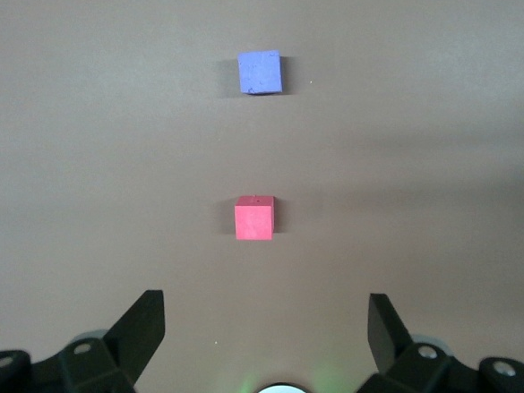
Can you tell me which way the gripper should slide sideways to avoid the pinkish-red cube seen at (x=254, y=218)?
right
Relative to the purple-blue cube seen at (x=260, y=72), where is the pinkish-red cube seen at (x=254, y=218) along the camera's left/right, up/down and forward/back axes?
left by 1.3 cm, down by 22.4 cm and forward by 5.4 cm
